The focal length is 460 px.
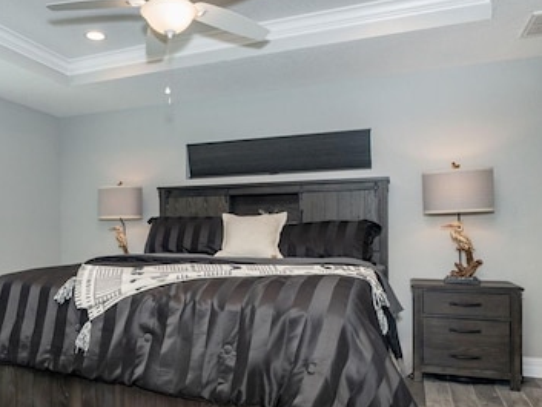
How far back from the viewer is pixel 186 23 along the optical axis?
2.34 m

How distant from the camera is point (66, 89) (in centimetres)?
400

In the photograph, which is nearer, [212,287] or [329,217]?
[212,287]

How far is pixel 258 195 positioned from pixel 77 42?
1.95 meters

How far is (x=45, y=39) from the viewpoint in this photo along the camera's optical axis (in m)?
3.41

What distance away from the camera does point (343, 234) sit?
3.49 m

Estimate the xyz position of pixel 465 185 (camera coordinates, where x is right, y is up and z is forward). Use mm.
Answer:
(1342, 116, 3409)

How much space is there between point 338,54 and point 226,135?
1.34 m

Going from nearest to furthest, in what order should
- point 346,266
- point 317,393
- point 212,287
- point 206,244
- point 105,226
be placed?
1. point 317,393
2. point 212,287
3. point 346,266
4. point 206,244
5. point 105,226

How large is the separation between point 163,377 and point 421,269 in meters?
2.67

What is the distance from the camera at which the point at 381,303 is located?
2474 millimetres

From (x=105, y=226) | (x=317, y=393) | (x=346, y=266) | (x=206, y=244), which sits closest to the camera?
(x=317, y=393)

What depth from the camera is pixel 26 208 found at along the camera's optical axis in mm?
4404

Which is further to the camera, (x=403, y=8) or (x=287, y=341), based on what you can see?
(x=403, y=8)

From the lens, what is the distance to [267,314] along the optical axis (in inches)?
63.9

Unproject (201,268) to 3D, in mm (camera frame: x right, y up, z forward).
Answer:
(-363, -336, 2311)

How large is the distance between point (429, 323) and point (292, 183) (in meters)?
1.56

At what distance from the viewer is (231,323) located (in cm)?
165

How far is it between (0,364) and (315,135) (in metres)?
3.03

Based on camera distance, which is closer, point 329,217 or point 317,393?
point 317,393

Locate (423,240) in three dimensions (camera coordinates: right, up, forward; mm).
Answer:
(1193, -308, 3822)

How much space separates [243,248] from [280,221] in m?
0.38

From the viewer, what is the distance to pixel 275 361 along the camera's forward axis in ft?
5.15
